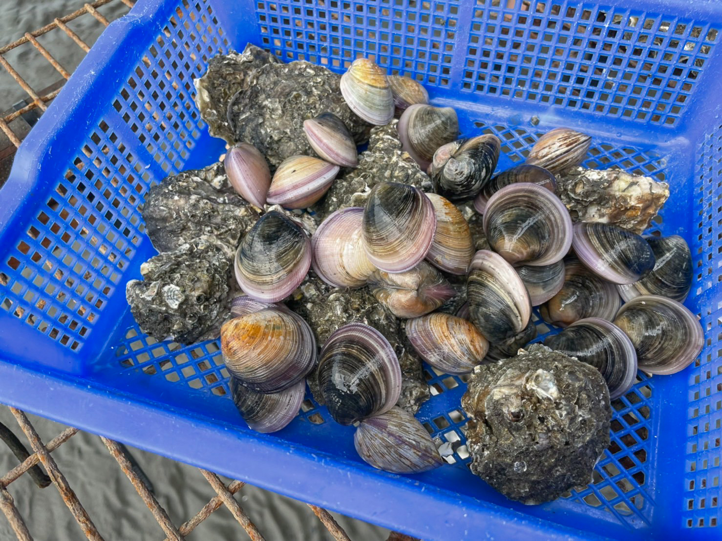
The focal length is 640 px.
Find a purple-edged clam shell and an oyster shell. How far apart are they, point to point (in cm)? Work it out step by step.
Purple-edged clam shell: at (358, 373), depth ≈ 42.0 cm
Oyster shell: at (536, 423), depth ≈ 38.7 cm
Difference in the image plane ≈ 11.0 cm
Depth difference = 42.0 − 38.7 = 3.3 cm
Straight-line distance = √(difference in the image plane² + depth difference²) = √(11.0² + 3.3²) = 11.5 cm
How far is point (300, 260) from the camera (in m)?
0.46
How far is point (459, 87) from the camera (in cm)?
61.0
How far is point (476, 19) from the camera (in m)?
0.55
